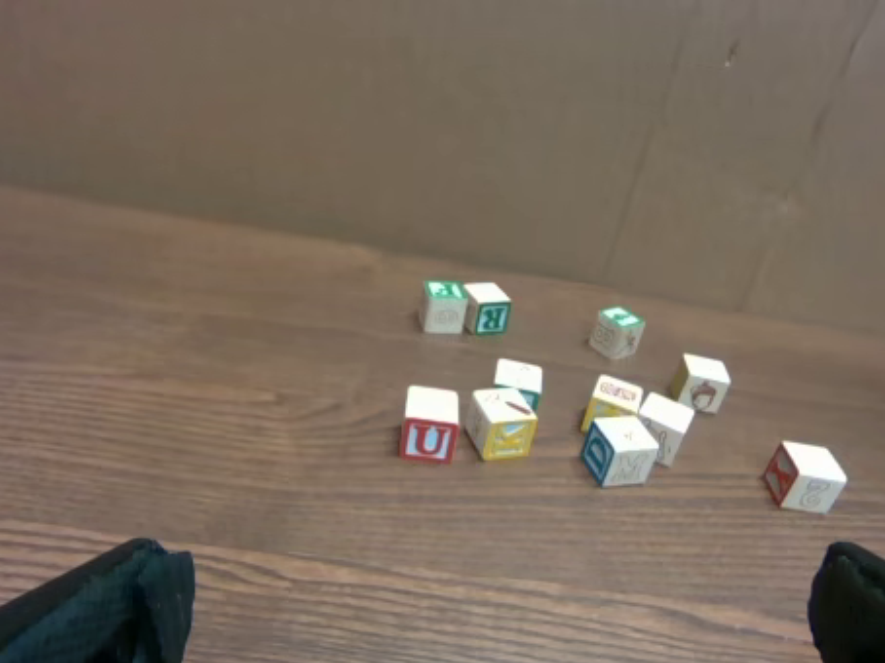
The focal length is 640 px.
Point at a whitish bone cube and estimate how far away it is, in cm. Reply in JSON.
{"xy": [702, 381], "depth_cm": 44.6}
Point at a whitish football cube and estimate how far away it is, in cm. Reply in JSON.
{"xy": [802, 476], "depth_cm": 37.0}
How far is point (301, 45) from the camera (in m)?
0.535
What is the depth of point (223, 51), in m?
0.540
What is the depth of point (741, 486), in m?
0.394
